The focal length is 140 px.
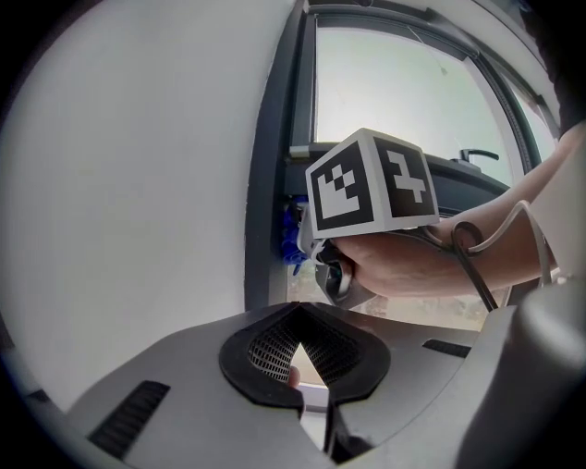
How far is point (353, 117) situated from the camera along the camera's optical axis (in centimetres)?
25.7

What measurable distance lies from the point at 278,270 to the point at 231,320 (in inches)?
6.98

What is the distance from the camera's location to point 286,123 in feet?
0.665

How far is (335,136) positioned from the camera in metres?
0.270

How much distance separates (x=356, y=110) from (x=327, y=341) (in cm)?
43.2

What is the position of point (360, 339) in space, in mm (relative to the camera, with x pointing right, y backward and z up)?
(32, -54, -51)

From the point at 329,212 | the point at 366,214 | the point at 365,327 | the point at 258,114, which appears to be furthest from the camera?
the point at 258,114

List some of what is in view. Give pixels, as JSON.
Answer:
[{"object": "cloth", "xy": [294, 238]}]

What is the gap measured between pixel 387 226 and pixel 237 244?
0.198m

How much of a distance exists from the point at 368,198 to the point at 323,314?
8.3 cm

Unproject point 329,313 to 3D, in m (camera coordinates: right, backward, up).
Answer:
(0.024, -0.086, -0.054)

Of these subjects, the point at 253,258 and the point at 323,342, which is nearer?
the point at 323,342

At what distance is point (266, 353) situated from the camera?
0.066 m

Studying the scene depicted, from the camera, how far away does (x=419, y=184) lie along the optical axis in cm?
8.0

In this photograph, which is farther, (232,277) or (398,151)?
(232,277)

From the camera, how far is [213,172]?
0.493ft

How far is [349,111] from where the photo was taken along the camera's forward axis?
257 mm

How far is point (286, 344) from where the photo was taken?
88mm
